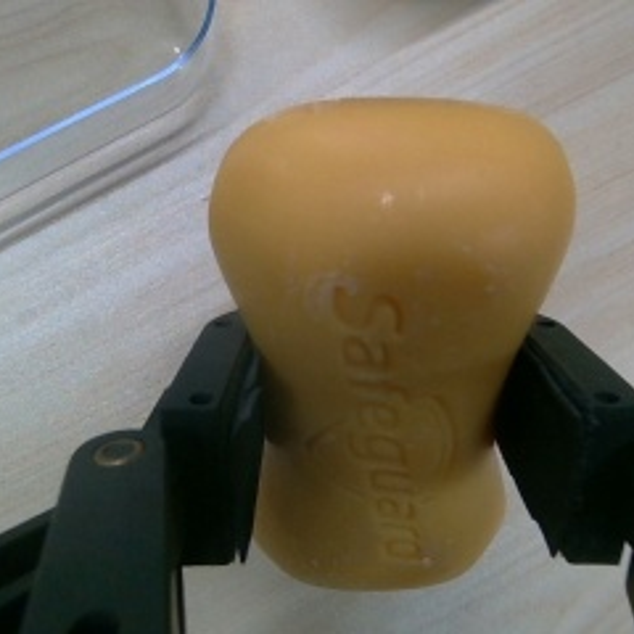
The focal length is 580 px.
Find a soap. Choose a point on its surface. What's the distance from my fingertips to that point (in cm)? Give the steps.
Where the fingertips would meet: at (374, 355), depth ≈ 11.4 cm
Soap: at (392, 202), depth ≈ 6.9 cm
Ahead = object depth − fingertip depth = 6.9 − 11.4 = -4.5 cm
Right of the fingertips ≈ -0.2 cm
Down from the fingertips ≈ -2.1 cm
Distance = √(ahead² + right² + down²) = √((-4.5)² + (-0.2)² + (-2.1)²) = 5.0 cm
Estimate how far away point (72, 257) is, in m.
0.140
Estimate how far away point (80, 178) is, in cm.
14.0
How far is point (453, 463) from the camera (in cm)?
8.7
